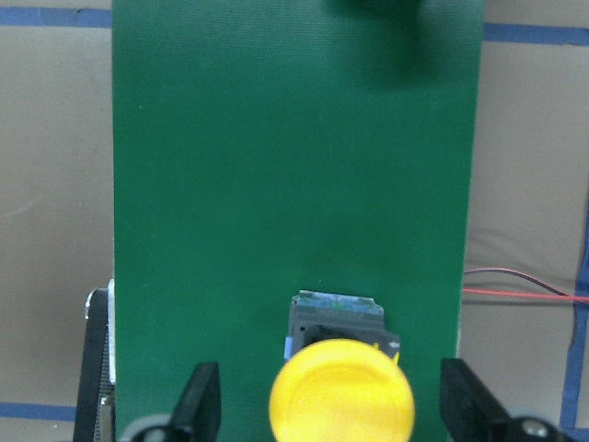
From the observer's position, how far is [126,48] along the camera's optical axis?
171mm

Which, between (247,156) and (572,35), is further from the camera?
(572,35)

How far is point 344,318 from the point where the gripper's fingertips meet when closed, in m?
0.023

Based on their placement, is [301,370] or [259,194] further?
[259,194]

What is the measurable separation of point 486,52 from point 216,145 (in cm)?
16.6

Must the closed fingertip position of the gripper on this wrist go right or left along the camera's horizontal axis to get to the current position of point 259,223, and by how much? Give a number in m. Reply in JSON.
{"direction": "left", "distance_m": 0.028}

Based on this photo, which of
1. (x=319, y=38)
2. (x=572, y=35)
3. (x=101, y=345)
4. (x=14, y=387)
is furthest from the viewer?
(x=14, y=387)

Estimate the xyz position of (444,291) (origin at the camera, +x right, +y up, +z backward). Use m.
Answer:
(0.061, -0.031, -0.179)

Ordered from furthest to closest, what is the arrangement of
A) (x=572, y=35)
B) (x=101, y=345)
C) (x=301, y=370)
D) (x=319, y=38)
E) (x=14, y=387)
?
(x=14, y=387), (x=572, y=35), (x=101, y=345), (x=319, y=38), (x=301, y=370)

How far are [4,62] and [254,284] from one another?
20.3 cm

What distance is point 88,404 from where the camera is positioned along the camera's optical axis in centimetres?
20.2

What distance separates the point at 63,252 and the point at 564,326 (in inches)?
11.98

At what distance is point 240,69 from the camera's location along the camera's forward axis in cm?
17.2

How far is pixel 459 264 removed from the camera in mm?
177

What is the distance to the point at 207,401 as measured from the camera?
0.424ft

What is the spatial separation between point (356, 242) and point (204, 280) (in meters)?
0.066

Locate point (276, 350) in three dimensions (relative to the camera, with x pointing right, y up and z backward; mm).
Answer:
(-10, -57, -184)

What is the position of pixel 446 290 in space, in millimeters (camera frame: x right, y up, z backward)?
(62, -30, -179)

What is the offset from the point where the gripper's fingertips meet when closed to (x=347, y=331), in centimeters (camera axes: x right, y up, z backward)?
(0.7, 1.7, -0.3)

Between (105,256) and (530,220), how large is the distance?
0.829 ft

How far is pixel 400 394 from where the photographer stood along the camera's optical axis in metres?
0.137

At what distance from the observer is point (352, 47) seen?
171 millimetres

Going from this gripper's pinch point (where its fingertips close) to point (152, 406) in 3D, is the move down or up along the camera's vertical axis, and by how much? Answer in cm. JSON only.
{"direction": "down", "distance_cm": 2.3}

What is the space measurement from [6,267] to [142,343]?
133 mm

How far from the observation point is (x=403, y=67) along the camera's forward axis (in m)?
0.171

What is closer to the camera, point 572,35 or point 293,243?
point 293,243

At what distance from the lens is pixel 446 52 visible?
0.557 feet
